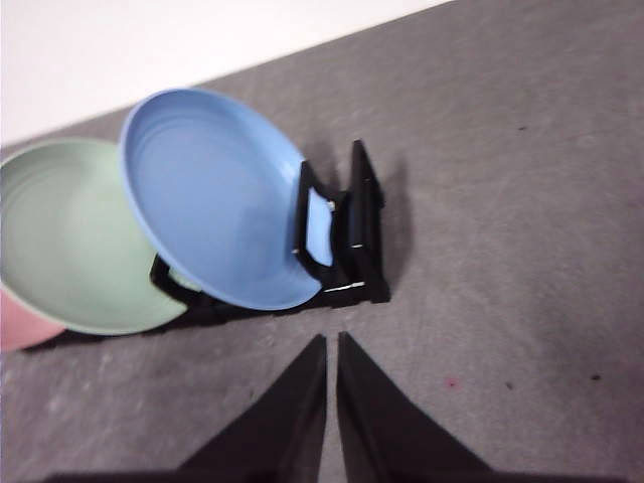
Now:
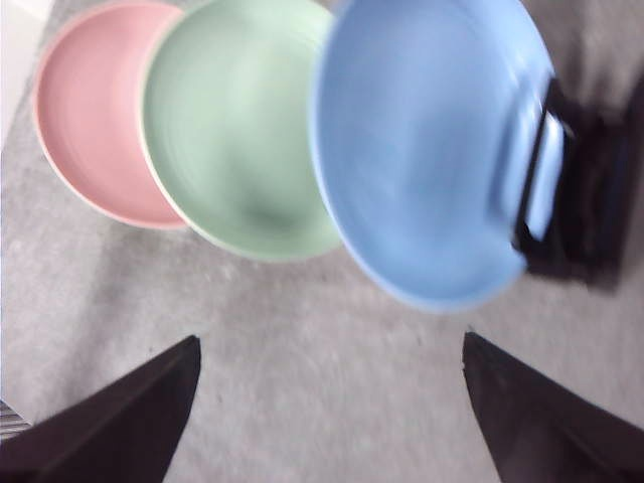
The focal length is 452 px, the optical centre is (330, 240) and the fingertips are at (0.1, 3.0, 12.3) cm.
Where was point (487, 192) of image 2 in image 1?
[284, 248]
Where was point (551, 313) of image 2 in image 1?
[351, 328]
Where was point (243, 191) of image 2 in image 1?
[92, 295]
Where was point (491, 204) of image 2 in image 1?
[288, 253]
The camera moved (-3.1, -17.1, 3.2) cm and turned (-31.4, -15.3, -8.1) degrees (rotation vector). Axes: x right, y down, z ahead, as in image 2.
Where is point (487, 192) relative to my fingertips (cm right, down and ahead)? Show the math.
Same point in image 1: (284, 248)
Lens distortion: small
Corrected for the turn = (284, 248) rotated by (31.4, 15.3, 8.1) degrees = (430, -26)
Disparity in y = -26 - 192 = -218 px
Pixels from centre = -26 - 240 = -266 px
Depth = (focal length × move down - pixels from centre × move ahead) / disparity = (452 × (-17.1) - (-266) × 3.2) / (-218) = (-7729.2 - (-851.2)) / (-218) = -6878 / (-218) = 31.6 cm
Right of the camera = (x - centre x) × depth / focal length = (487 - 330) × 31.6 / 452 = 11.0 cm
Down from the camera = (y - centre y) × depth / focal length = (192 - 240) × 31.6 / 452 = -3.4 cm
Offset = (right, down, depth) - fingertips = (11.0, -3.4, 31.6) - (0.1, 3.0, 12.3) = (10.9, -6.4, 19.3) cm
Between the fingers? no
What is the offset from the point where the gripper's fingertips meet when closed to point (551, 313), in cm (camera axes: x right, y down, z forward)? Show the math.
Same point in image 1: (351, 328)
Lens distortion: small
Corrected for the turn = (351, 328) rotated by (31.4, 15.3, 8.1) degrees = (488, 81)
Disparity in y = 81 - 313 = -232 px
Pixels from centre = 81 - 240 = -159 px
Depth = (focal length × move down - pixels from centre × move ahead) / disparity = (452 × (-17.1) - (-159) × 3.2) / (-232) = (-7729.2 - (-508.8)) / (-232) = -7220.4 / (-232) = 31.1 cm
Right of the camera = (x - centre x) × depth / focal length = (551 - 330) × 31.1 / 452 = 15.2 cm
Down from the camera = (y - centre y) × depth / focal length = (313 - 240) × 31.1 / 452 = 5.0 cm
Offset = (right, down, depth) - fingertips = (15.2, 5.0, 31.1) - (0.1, 3.0, 12.3) = (15.1, 2.0, 18.8) cm
Between the fingers? no
